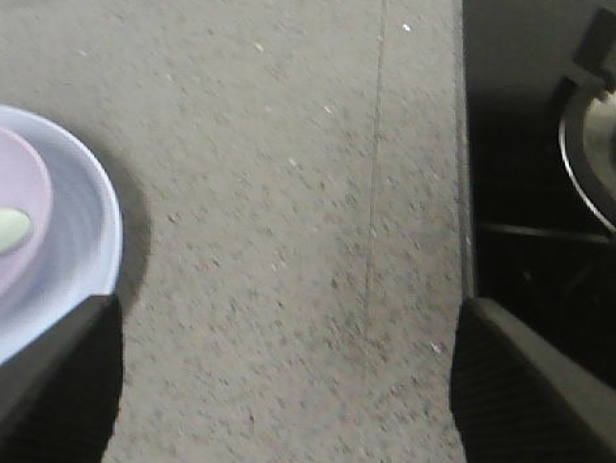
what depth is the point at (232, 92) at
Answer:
Close to 45.0 centimetres.
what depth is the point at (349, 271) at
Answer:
Close to 38.2 centimetres.
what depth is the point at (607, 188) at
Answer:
Close to 40.2 centimetres.
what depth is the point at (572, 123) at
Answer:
Close to 43.1 centimetres.
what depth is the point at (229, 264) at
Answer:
Close to 38.1 centimetres.
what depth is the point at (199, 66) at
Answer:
Close to 46.3 centimetres.
